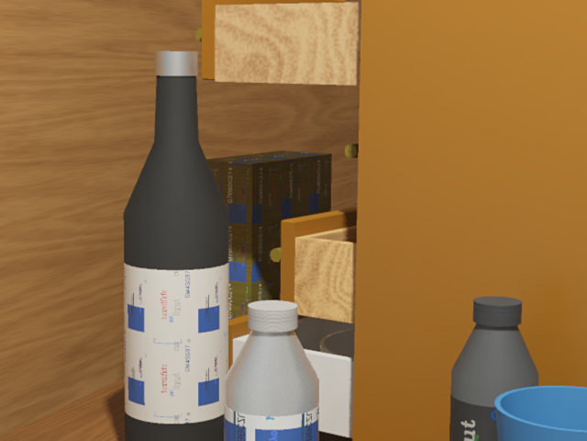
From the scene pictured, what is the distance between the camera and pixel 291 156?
115.5 cm

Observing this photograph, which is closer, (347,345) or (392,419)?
(392,419)

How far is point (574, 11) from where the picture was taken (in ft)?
2.404

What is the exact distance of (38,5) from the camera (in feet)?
3.299

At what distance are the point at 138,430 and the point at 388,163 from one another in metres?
0.260

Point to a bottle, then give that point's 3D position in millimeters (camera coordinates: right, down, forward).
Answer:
[489, 368], at (119, 90, 718)

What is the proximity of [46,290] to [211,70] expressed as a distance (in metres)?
0.263

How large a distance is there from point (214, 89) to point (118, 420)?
1.554ft

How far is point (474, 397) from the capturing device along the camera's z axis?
0.720 metres

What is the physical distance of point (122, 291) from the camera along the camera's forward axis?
1.166 m

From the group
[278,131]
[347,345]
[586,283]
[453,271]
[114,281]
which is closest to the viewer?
[586,283]

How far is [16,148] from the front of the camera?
3.242 feet

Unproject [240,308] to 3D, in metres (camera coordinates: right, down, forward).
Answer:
(-0.049, 0.081, 1.096)

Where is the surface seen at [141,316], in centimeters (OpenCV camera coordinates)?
(-10.7, 6.8, 83.2)

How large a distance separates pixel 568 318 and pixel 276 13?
31.9cm

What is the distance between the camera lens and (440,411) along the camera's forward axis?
817 millimetres

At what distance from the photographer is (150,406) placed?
2.745 feet

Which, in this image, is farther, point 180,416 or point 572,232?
point 180,416
